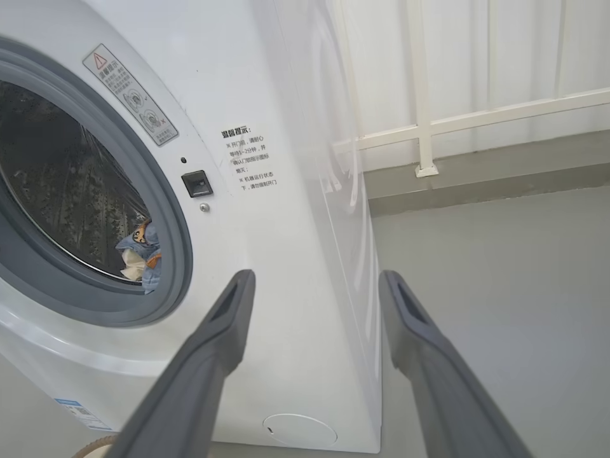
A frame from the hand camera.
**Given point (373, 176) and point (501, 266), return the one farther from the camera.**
point (373, 176)

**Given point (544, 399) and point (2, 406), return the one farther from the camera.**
point (2, 406)

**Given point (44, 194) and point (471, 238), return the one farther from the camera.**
point (471, 238)

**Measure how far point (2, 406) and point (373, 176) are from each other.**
46.3 inches

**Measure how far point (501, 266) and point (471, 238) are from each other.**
5.0 inches

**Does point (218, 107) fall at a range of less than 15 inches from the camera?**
yep

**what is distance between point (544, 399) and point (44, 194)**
31.3 inches

